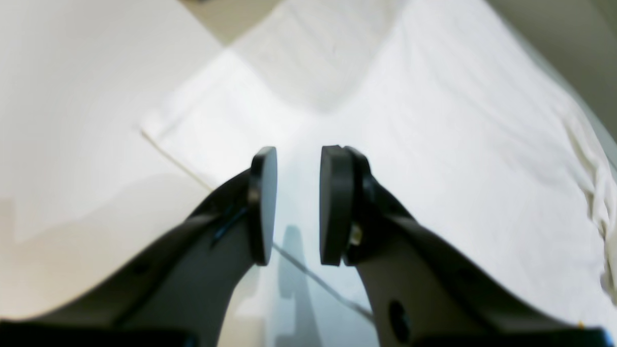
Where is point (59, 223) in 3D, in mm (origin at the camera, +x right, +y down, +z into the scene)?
(-141, 28, 155)

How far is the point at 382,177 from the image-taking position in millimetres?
254

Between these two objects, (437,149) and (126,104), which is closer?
(126,104)

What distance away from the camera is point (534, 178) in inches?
13.65

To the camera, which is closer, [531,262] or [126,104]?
[126,104]

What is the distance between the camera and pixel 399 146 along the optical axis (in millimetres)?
272

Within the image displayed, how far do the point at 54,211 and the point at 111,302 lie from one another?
0.15m

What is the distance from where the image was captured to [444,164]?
0.955 feet

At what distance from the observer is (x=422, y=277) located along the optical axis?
0.06 metres

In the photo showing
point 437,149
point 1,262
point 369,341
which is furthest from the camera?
point 437,149

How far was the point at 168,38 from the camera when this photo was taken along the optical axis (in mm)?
210

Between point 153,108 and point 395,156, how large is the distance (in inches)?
8.17

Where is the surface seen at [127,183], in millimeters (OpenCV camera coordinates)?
(-114, 6, 173)

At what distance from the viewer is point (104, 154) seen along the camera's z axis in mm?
173

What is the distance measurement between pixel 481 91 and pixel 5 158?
44.5 centimetres

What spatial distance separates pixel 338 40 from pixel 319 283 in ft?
0.75

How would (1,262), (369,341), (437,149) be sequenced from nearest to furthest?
(1,262) → (369,341) → (437,149)

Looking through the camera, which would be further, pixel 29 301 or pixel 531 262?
pixel 531 262

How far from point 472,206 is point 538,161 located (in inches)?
5.97

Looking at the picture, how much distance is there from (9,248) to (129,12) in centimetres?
17.2

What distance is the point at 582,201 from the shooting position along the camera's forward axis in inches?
14.71

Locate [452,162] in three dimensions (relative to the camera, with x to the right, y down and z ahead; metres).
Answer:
(0.155, -0.012, 0.297)

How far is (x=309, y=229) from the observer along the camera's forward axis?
0.696 ft
